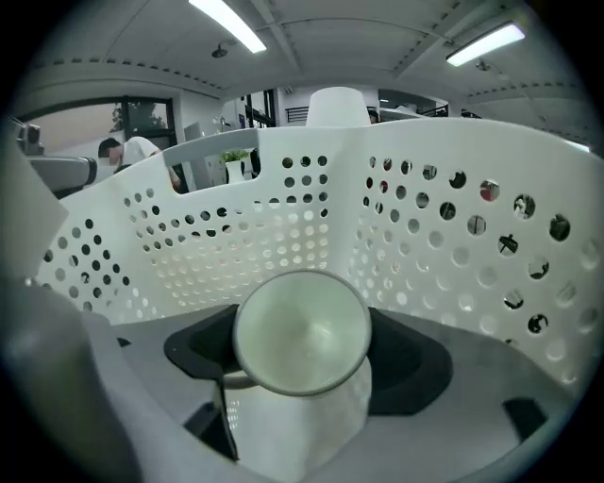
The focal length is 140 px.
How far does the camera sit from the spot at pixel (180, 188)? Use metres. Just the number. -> 2.206
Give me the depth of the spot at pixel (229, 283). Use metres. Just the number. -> 0.146
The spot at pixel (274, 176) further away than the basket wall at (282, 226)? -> nope
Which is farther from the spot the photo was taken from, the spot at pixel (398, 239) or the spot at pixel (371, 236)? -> spot at pixel (371, 236)
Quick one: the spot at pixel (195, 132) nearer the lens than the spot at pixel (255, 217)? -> nope
